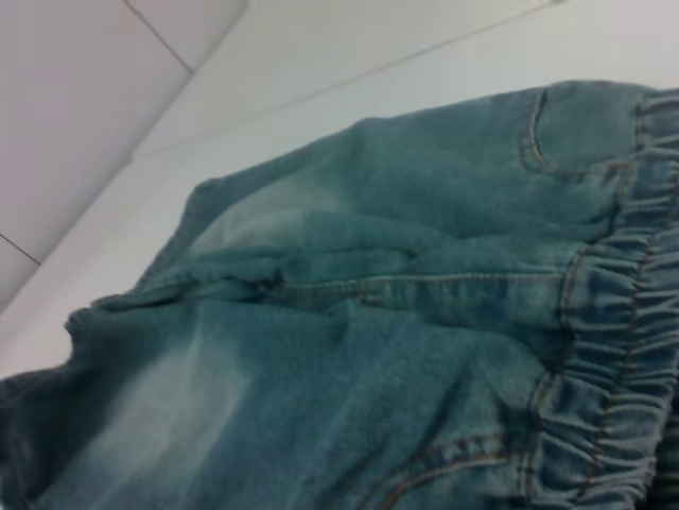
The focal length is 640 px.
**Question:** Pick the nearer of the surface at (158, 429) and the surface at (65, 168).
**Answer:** The surface at (158, 429)

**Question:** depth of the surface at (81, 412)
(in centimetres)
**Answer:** 49.9 centimeters

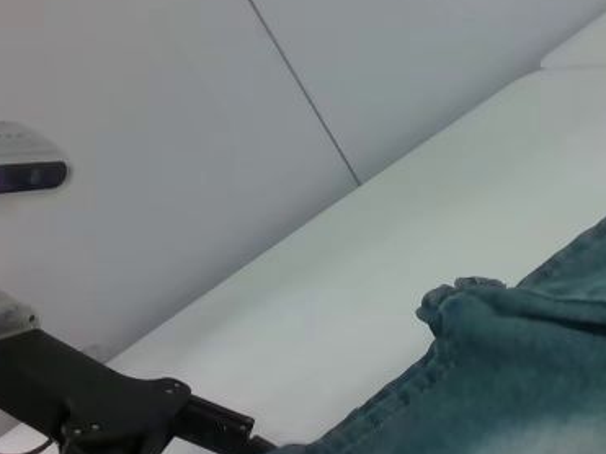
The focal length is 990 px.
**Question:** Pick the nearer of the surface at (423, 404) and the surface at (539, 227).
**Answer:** The surface at (423, 404)

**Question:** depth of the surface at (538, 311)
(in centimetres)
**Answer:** 45.2 centimeters

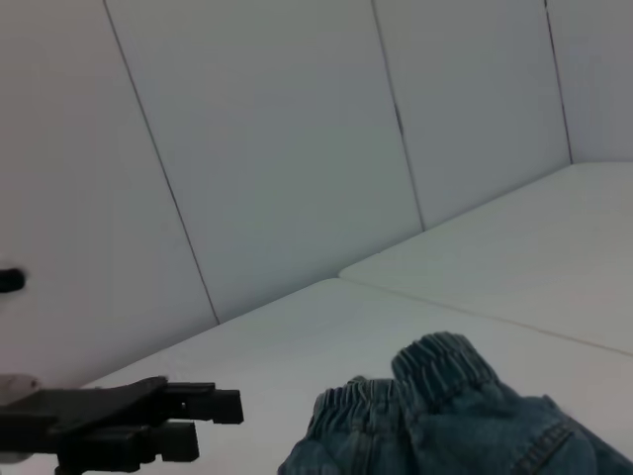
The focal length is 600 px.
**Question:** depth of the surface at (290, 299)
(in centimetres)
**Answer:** 89.1 centimeters

